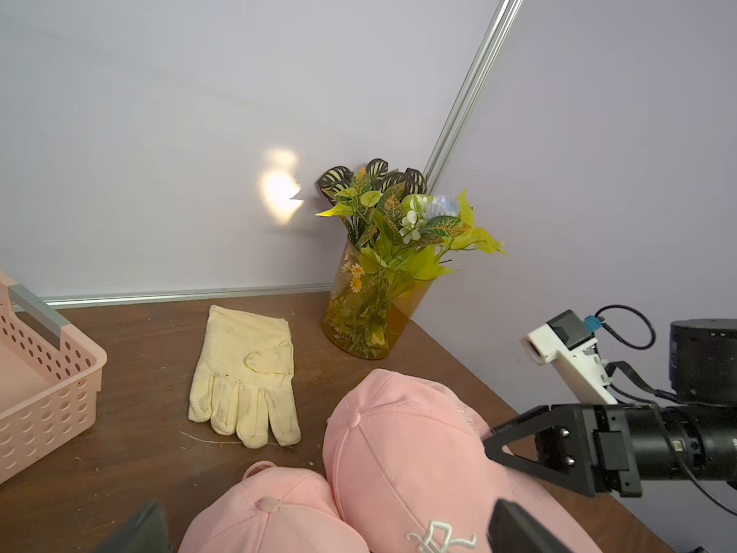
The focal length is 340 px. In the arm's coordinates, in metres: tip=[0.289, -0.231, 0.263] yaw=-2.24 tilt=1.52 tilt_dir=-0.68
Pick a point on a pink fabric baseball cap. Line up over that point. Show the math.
Pink fabric baseball cap: at (419, 485)
Spot straight below the gripper: below the picture
Offset right in the picture: about 0.116 m
Offset up in the picture: about 0.111 m
Picture right, in the arm's axes = (cos(yaw), sin(yaw)) = (cos(-2.24), sin(-2.24)) = (-0.620, -0.784)
Picture up, in the arm's axes = (-sin(yaw), cos(yaw)) = (0.784, -0.620)
Move = offset right * picture right + offset up * picture up = 0.116 * (-0.620, -0.784) + 0.111 * (0.784, -0.620) = (0.015, -0.160) m
New position = tip + move = (0.289, -0.231) + (0.015, -0.160) = (0.304, -0.391) m
Length of the move = sqrt(0.015^2 + (-0.160)^2) = 0.161 m
Lined up to begin with (within 0.02 m)? 0.161 >= 0.02, so no
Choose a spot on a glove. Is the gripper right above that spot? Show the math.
Glove: at (242, 396)
Spot straight below the gripper: below the picture
Offset right in the picture: about -0.029 m
Offset up in the picture: about 0.268 m
Picture right, in the arm's axes = (cos(yaw), sin(yaw)) = (cos(-2.24), sin(-2.24)) = (-0.620, -0.784)
Picture up, in the arm's axes = (-sin(yaw), cos(yaw)) = (0.784, -0.620)
Move = offset right * picture right + offset up * picture up = -0.029 * (-0.620, -0.784) + 0.268 * (0.784, -0.620) = (0.228, -0.143) m
New position = tip + move = (0.289, -0.231) + (0.228, -0.143) = (0.517, -0.374) m
Length of the move = sqrt(0.228^2 + (-0.143)^2) = 0.269 m
Lined up (within 0.02 m)? 0.269 >= 0.02, so no
